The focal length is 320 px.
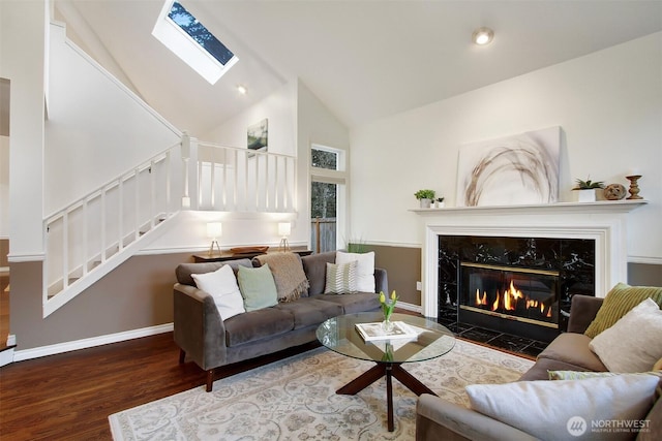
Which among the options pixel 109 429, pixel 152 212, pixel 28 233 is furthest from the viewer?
pixel 152 212

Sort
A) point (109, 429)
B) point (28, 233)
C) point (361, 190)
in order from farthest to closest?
point (361, 190)
point (28, 233)
point (109, 429)

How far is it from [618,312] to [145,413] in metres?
3.16

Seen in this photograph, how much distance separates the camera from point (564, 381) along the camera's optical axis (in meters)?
1.01

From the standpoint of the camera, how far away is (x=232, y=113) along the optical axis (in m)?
6.65

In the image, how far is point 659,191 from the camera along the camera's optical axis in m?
2.78

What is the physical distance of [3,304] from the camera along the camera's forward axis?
4.38 m

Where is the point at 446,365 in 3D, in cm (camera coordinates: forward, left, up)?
(282, -102, -128)

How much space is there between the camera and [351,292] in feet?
11.9

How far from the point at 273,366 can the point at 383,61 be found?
3.82 meters

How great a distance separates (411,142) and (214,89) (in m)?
4.01

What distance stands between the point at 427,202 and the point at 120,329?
4003 mm

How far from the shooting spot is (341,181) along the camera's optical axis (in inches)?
222

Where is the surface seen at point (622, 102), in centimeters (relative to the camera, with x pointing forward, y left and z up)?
(299, -273, 111)

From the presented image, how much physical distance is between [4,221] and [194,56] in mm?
4791

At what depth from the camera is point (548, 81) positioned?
3428 mm

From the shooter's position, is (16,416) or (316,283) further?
(316,283)

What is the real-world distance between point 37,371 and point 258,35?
4.70 metres

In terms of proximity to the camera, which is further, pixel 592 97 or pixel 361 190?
pixel 361 190

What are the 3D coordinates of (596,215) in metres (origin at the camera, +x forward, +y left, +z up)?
(3.05, -2.54, 0.05)

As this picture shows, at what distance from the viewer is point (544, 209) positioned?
11.0 ft

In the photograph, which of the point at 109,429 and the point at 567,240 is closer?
the point at 109,429

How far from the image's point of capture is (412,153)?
185 inches
